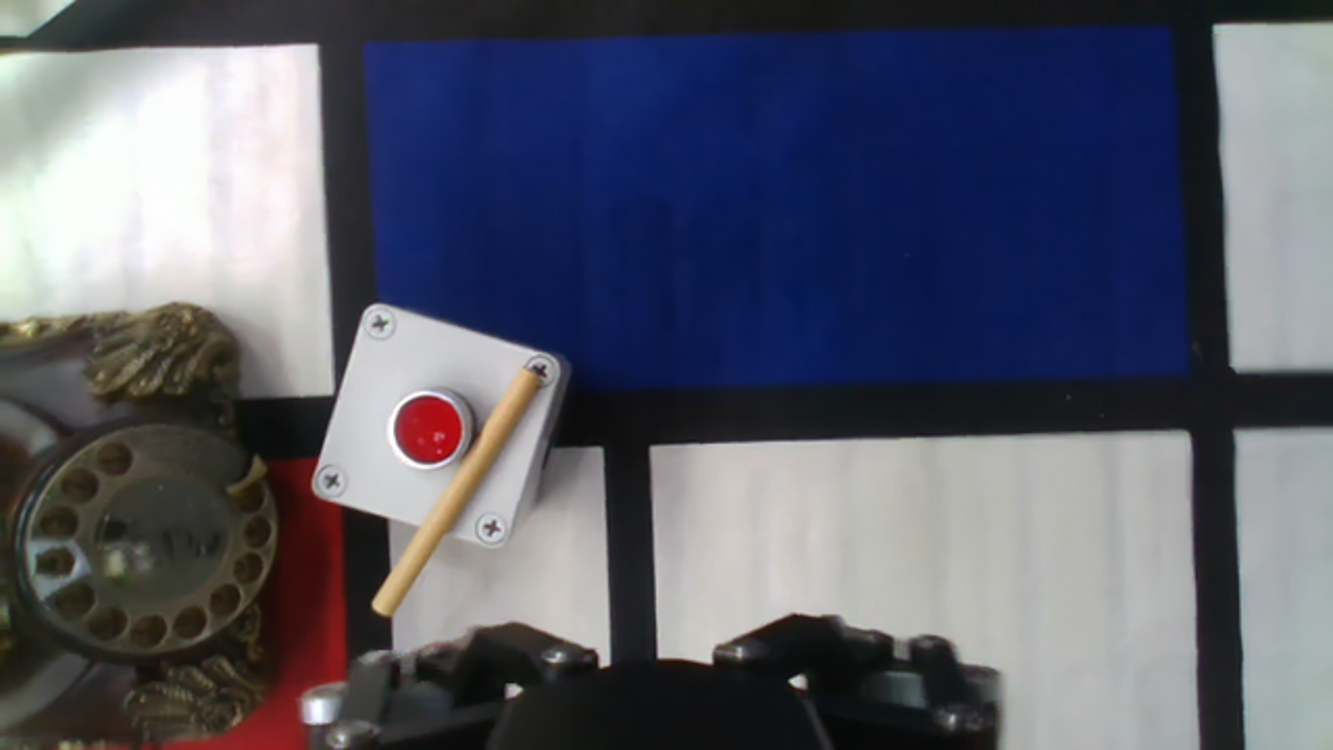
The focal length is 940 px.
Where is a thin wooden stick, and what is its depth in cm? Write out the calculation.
Pixel: (511, 407)
Endpoints: (382, 612), (533, 373)
Apparent span = √((533 − 382)² + (612 − 373)²) = 283 px
True span ≈ 10.0 cm
Depth = focal length × true span ÷ apparent span = 940 × 10.0 ÷ 283 = 33.2 cm
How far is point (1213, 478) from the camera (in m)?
0.428
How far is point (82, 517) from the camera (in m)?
0.322
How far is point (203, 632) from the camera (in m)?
0.347
